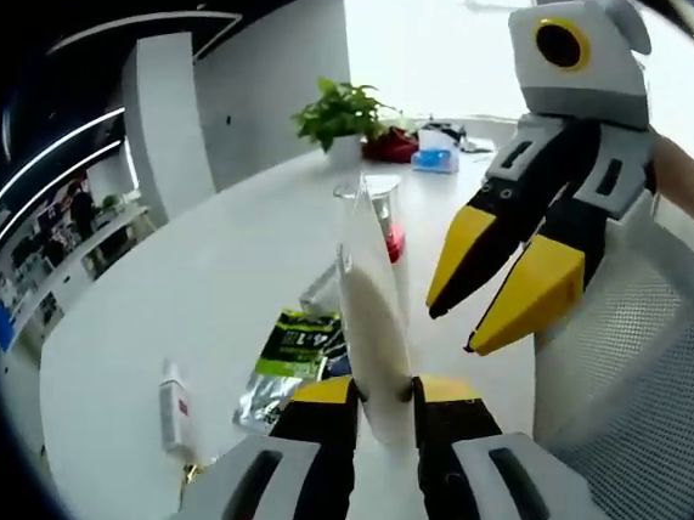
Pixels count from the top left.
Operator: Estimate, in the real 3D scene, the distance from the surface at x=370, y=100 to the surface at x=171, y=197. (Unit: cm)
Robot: Looks like 221.6 cm.
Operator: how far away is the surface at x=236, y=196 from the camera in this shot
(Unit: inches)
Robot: That's 36.3 in.
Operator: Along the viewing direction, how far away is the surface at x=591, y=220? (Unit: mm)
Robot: 56 mm from the camera.
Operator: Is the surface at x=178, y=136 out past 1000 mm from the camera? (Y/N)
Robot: Y
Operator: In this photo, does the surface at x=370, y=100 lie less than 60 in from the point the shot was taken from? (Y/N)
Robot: Y
